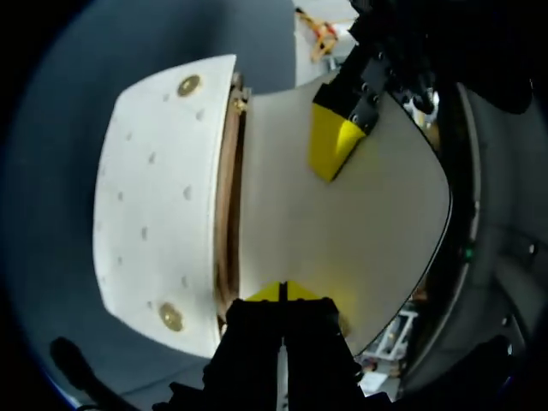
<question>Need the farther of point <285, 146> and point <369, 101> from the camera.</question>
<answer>Point <285, 146></answer>
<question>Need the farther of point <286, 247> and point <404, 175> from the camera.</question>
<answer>Point <286, 247></answer>
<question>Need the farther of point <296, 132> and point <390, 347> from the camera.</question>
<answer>Point <390, 347></answer>
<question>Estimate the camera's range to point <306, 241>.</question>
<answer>11.0 cm</answer>
